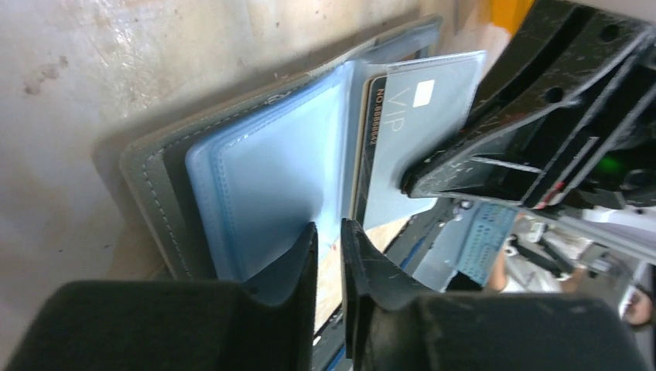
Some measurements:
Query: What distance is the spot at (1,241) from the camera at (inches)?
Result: 2.5 inches
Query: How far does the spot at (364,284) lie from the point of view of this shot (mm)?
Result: 82 millimetres
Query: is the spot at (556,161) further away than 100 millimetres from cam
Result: Yes
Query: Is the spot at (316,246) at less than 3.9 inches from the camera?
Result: No
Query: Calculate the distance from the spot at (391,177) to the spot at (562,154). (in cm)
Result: 9.7 centimetres
